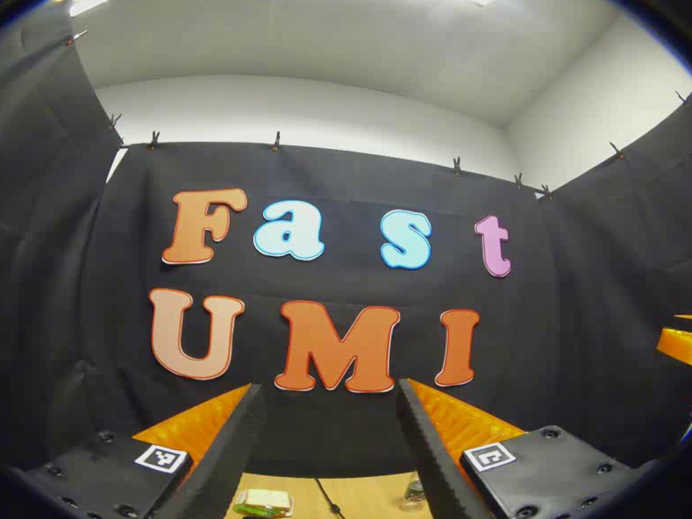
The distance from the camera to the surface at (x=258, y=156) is 107.2 cm.
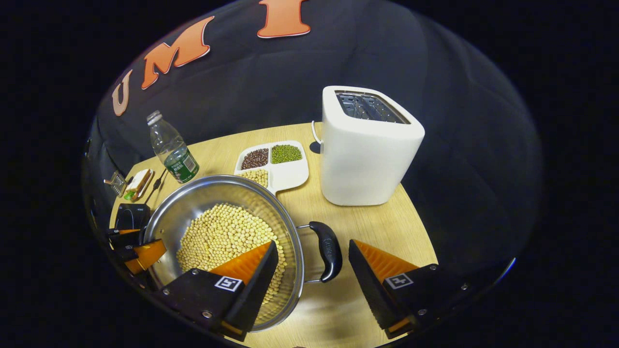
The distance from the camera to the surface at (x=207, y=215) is 24.2 cm.
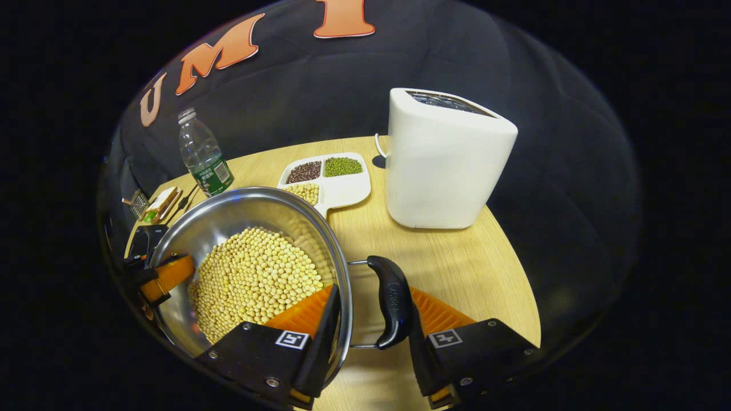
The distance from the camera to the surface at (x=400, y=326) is 9.7 cm.
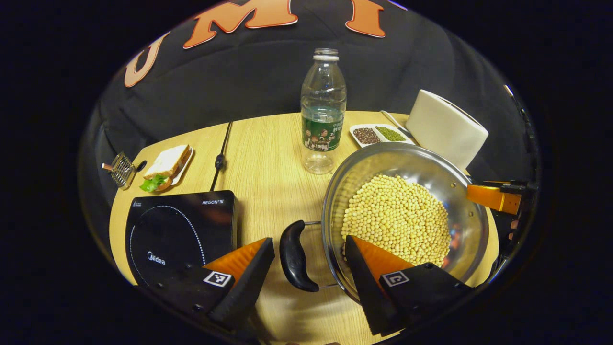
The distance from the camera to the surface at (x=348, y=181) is 19.3 cm.
